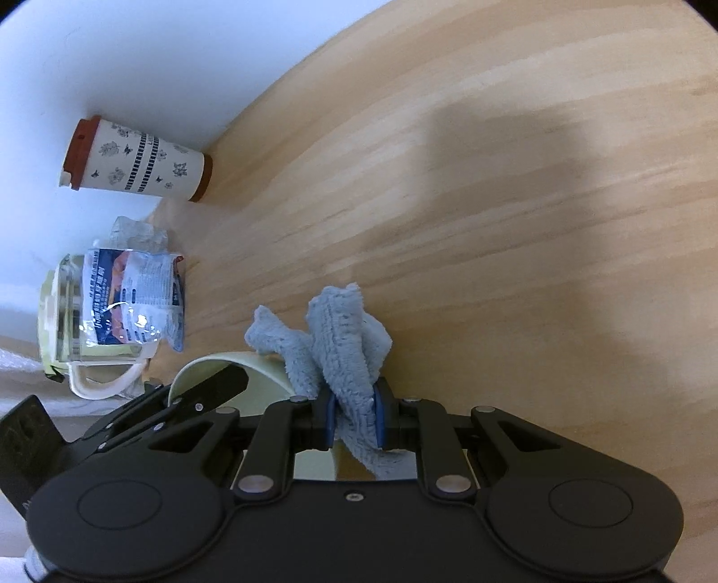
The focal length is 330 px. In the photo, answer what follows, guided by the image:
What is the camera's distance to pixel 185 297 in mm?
393

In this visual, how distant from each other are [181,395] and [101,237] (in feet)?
1.869

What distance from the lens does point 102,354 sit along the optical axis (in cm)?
40.8

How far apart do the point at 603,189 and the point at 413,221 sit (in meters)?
0.109

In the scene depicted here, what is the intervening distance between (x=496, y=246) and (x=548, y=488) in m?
0.131

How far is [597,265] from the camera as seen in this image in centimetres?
12.3

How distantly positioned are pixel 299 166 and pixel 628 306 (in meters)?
0.248

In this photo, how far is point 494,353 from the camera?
0.513ft

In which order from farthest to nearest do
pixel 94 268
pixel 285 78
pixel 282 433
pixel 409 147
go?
pixel 94 268 → pixel 285 78 → pixel 409 147 → pixel 282 433

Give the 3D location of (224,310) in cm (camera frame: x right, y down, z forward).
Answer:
(-12.6, -0.1, 32.4)

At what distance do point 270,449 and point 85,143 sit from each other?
1.169 feet

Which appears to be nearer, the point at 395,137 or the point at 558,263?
the point at 558,263

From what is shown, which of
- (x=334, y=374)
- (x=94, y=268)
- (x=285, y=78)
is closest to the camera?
(x=334, y=374)

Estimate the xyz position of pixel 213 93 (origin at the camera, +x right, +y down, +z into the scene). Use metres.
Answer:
(-0.146, -0.235, 0.288)

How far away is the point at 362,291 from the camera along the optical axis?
21.1 cm

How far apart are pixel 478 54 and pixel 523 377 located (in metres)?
0.193

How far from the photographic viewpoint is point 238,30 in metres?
0.211

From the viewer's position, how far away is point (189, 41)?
0.207m

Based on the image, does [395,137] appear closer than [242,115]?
Yes

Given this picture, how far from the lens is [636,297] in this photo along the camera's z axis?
11.0 centimetres

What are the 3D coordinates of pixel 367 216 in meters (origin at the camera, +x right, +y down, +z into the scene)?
(0.012, -0.060, 0.210)

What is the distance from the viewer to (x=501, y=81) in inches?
5.82
